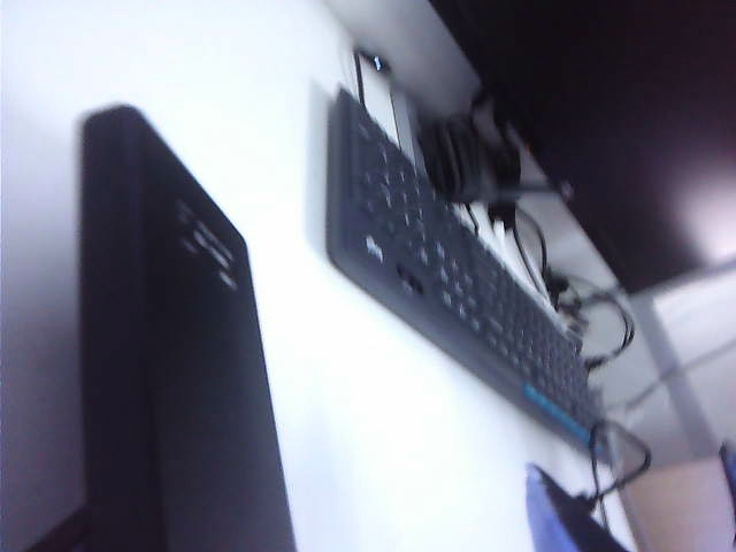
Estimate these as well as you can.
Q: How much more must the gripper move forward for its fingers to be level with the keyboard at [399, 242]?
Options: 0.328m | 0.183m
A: 0.183m
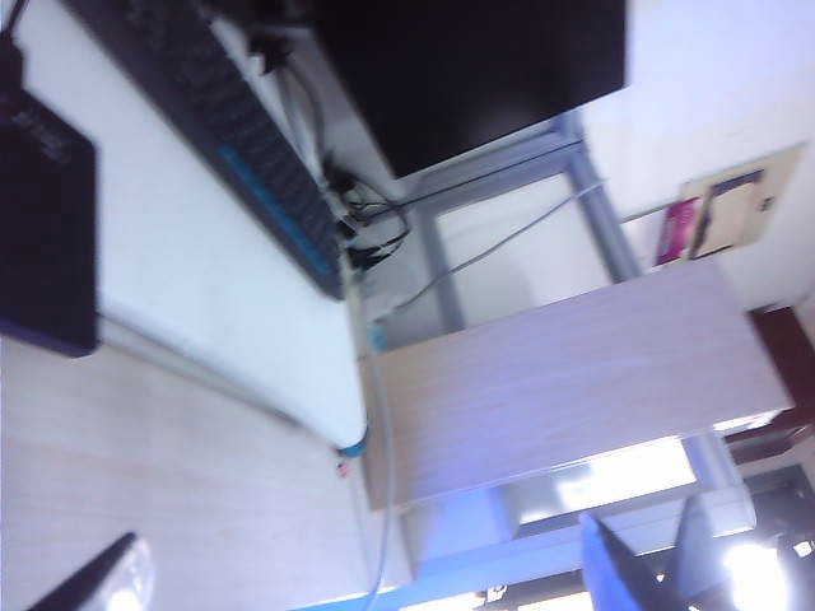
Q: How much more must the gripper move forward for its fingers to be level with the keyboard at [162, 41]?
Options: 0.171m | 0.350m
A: 0.350m
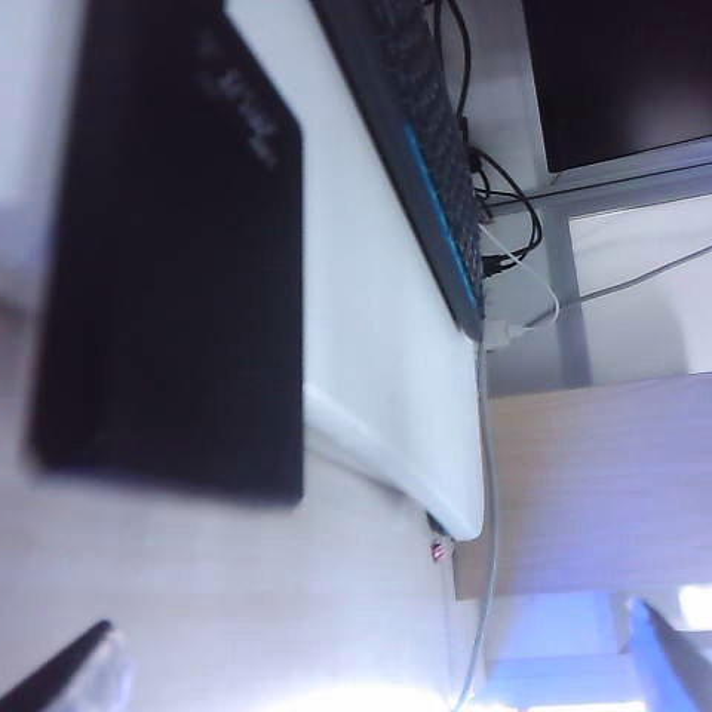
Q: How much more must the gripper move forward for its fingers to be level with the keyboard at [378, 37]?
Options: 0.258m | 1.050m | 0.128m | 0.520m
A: 0.258m
